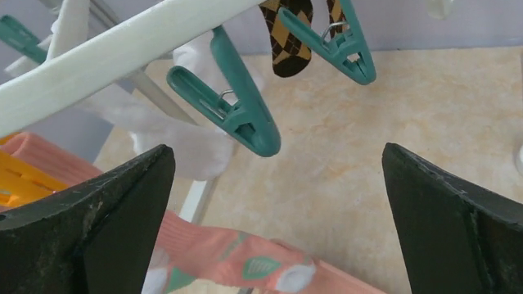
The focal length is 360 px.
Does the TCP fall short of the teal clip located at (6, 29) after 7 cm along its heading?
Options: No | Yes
Yes
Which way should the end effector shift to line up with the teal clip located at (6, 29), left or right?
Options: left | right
left
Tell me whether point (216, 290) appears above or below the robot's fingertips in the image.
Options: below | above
below
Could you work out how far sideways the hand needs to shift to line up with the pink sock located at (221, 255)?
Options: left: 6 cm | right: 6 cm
left: 6 cm
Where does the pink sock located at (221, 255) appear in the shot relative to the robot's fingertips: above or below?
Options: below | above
below
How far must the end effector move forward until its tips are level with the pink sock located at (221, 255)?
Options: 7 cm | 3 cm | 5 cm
3 cm
